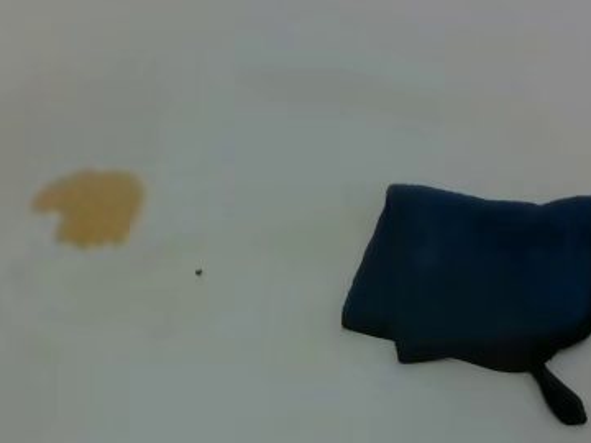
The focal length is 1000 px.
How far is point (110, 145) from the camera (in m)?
0.65
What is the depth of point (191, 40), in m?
0.69
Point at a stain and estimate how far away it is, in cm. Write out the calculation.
Location: (97, 205)
Edges: (33, 208), (140, 208)
Apparent span = 140 - 33 = 107 px
Real span ≈ 6.8 cm
Depth = focal length × real span / apparent span = 1000 × 6.8 / 107 = 63.6 cm
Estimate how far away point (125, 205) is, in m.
0.62
